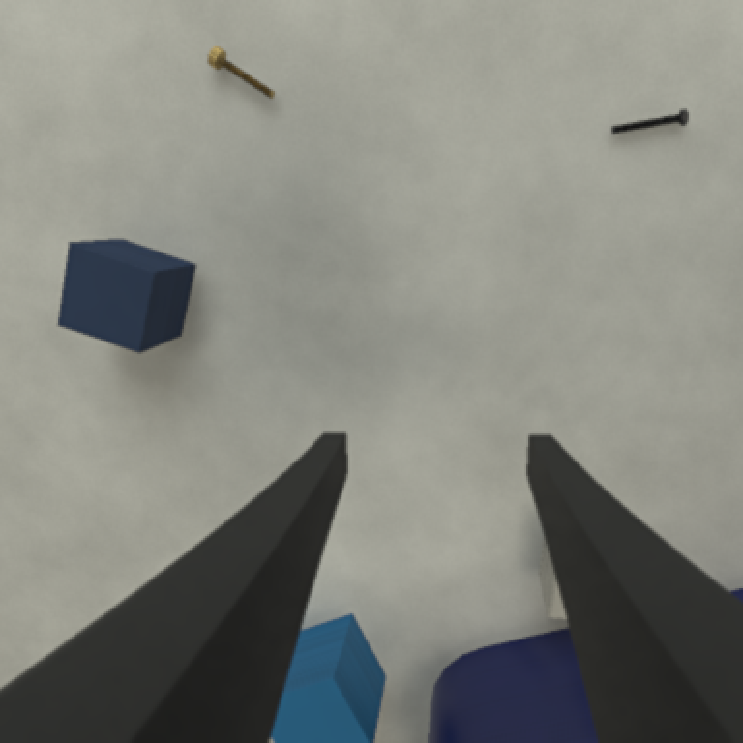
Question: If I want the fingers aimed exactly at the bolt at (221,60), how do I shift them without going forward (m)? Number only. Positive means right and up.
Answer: -0.078, +0.117

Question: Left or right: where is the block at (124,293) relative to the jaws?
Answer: left

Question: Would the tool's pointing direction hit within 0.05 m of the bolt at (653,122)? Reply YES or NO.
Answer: NO

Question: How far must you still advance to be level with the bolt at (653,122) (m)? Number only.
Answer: 0.074

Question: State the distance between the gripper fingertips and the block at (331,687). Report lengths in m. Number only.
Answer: 0.141

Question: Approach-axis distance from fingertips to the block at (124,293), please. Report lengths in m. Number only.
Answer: 0.057

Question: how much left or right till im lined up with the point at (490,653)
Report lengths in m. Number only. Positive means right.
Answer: +0.025

